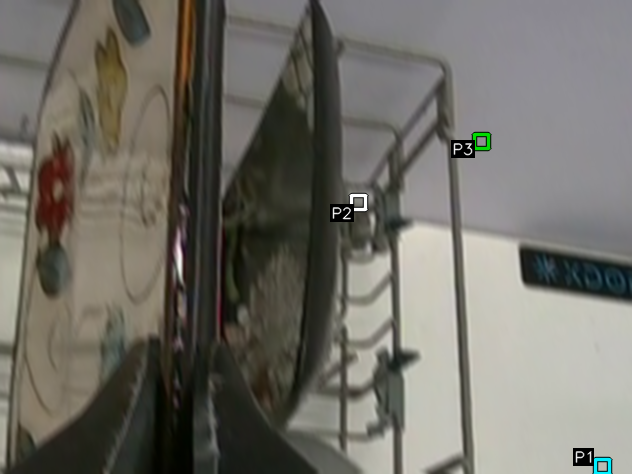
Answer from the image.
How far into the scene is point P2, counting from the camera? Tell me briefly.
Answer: The range from the camera to point P2 is 579 mm.
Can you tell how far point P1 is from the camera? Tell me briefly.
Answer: The camera sees point P1 at a depth of 596 mm.
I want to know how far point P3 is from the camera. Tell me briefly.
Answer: Along the camera's viewing axis, point P3 is 567 mm out.
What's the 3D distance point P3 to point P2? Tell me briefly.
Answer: The segment joining point P3 and point P2 has a length of 87 mm.
